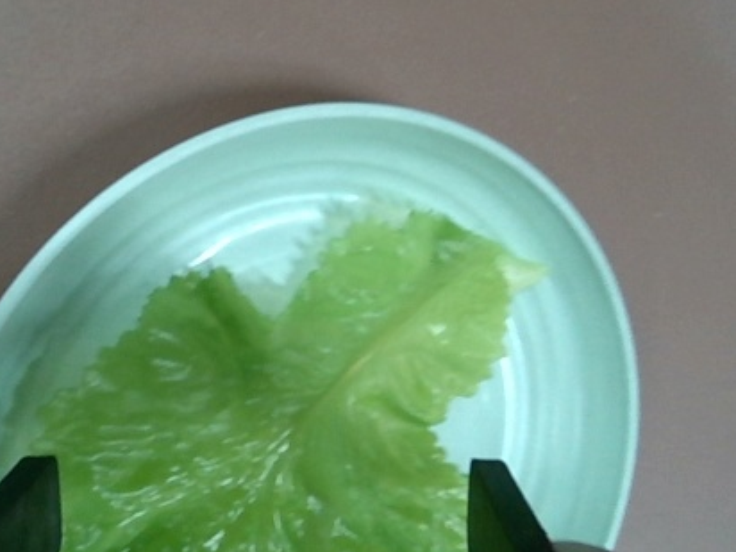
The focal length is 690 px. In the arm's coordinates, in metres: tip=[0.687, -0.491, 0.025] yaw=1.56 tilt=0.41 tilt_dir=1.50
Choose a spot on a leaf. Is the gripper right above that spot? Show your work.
Leaf: pixel (286, 470)
Spot straight below the gripper: (250, 480)
Error right in the image ≈ 0.010 m
Error up in the image ≈ 0.001 m
Image right, in the arm's axes = (cos(yaw), sin(yaw)) = (cos(1.56), sin(1.56)) = (0.011, 1.000)
Image up, in the arm's axes = (-sin(yaw), cos(yaw)) = (-1.000, 0.011)
Move = error right × image right + error up × image up = 0.010 × (0.011, 1.000) + 0.001 × (-1.000, 0.011) = (-0.001, 0.010) m
New position = tip + move = (0.687, -0.491) + (-0.001, 0.010) = (0.686, -0.481) m
Length of the move = √((-0.001)² + 0.010²) = 0.010 m
Lined up (within 0.02 m)? 0.010 < 0.02, so yes
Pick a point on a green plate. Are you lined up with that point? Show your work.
Green plate: pixel (570, 372)
Spot straight below the gripper: (250, 480)
Error right in the image ≈ 0.105 m
Error up in the image ≈ 0.013 m
Image right, in the arm's axes = (cos(yaw), sin(yaw)) = (cos(1.56), sin(1.56)) = (0.011, 1.000)
Image up, in the arm's axes = (-sin(yaw), cos(yaw)) = (-1.000, 0.011)
Move = error right × image right + error up × image up = 0.105 × (0.011, 1.000) + 0.013 × (-1.000, 0.011) = (-0.012, 0.105) m
New position = tip + move = (0.687, -0.491) + (-0.012, 0.105) = (0.675, -0.386) m
Length of the move = √((-0.012)² + 0.105²) = 0.106 m
Lined up (within 0.02 m)? 0.106 ≥ 0.02, so no
